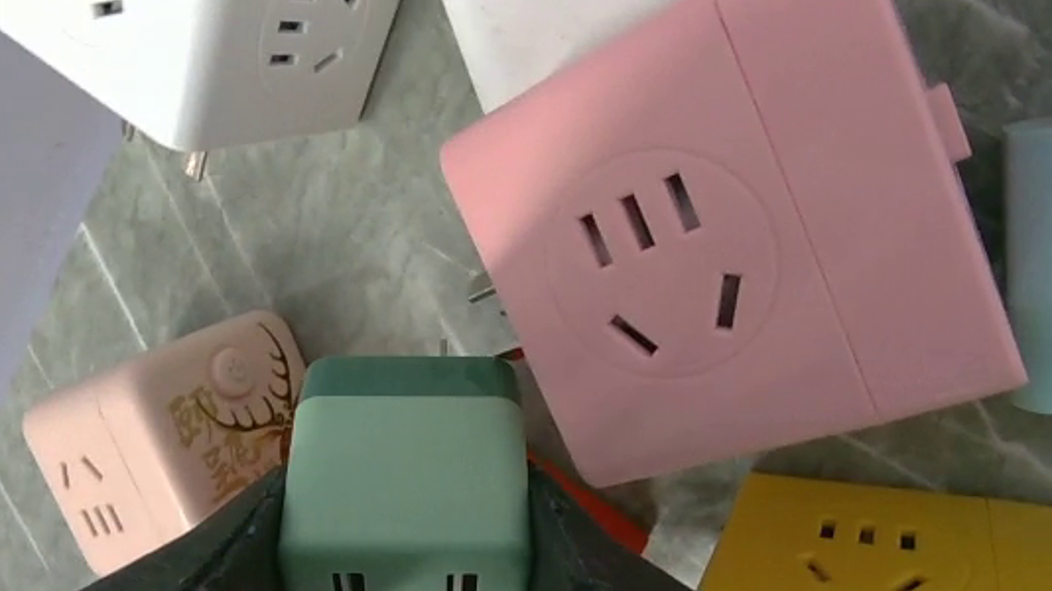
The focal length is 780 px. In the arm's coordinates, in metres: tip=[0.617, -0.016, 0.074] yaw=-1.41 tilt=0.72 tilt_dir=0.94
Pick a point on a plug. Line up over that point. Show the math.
Plug: at (239, 32)
Going straight down, the gripper lands at: (408, 488)
Error right in the image ≈ -0.034 m
Error up in the image ≈ 0.082 m
Image right, in the arm's axes = (cos(yaw), sin(yaw)) = (cos(-1.41), sin(-1.41)) = (0.160, -0.987)
Image up, in the arm's axes = (-sin(yaw), cos(yaw)) = (0.987, 0.160)
Move = error right * image right + error up * image up = -0.034 * (0.160, -0.987) + 0.082 * (0.987, 0.160) = (0.075, 0.047) m
Target = tip + move = (0.617, -0.016) + (0.075, 0.047) = (0.692, 0.031) m
Distance to move = sqrt(0.075^2 + 0.047^2) = 0.089 m
Already lined up (within 0.02 m)? 0.089 >= 0.02, so no
